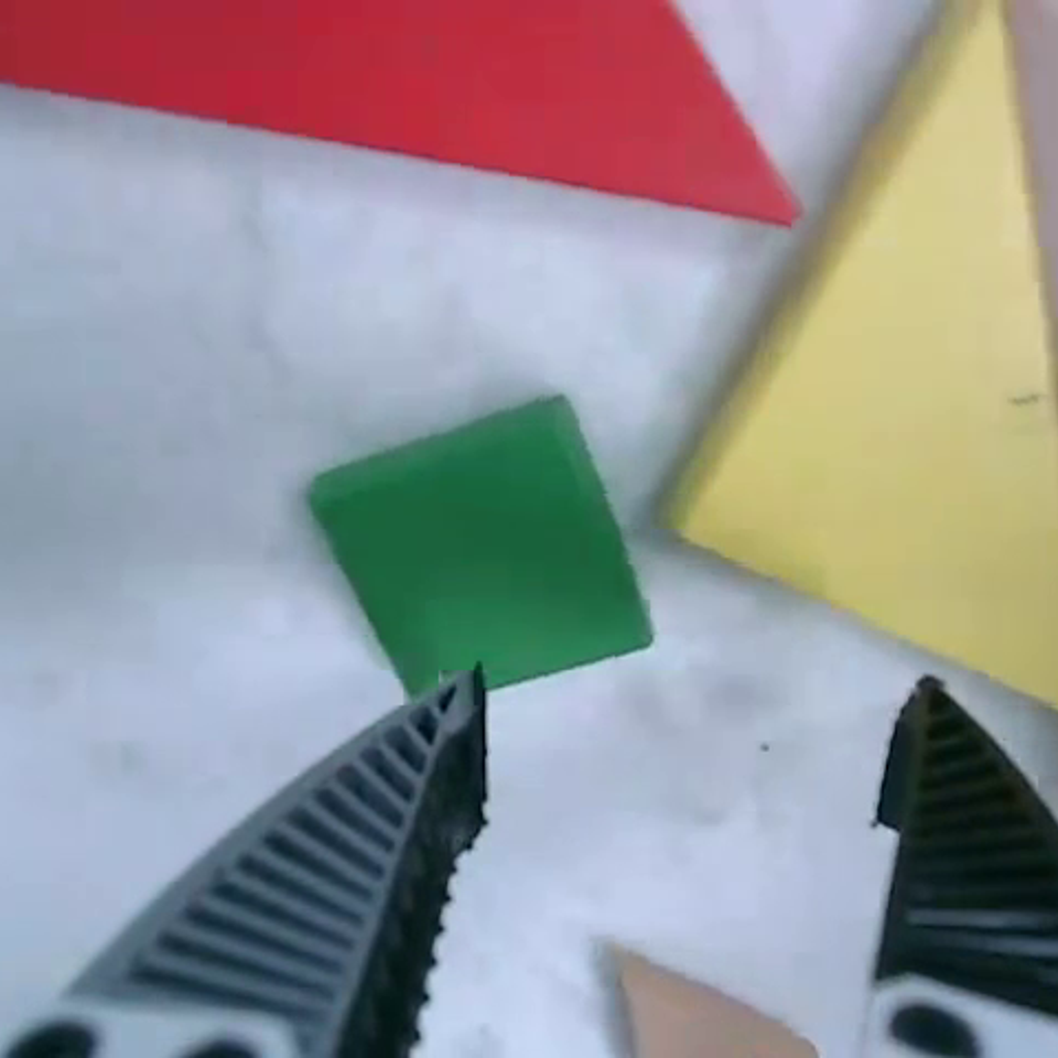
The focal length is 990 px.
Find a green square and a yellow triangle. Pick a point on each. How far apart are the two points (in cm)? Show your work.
Green square: pixel (481, 549), depth ≈ 12.7 cm
Yellow triangle: pixel (909, 463), depth ≈ 12.0 cm
Difference across the image ≈ 5.3 cm
Depth difference = 12.7 - 12.0 = 0.7 cm
Straight-line distance = sqrt(difference across the image^2 + depth difference^2) = sqrt(5.3^2 + 0.7^2) = 5.3 cm
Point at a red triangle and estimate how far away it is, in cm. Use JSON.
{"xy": [347, 80], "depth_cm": 10.1}
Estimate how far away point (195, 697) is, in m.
0.15
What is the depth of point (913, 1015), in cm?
7.3
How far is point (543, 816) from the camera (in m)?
0.16
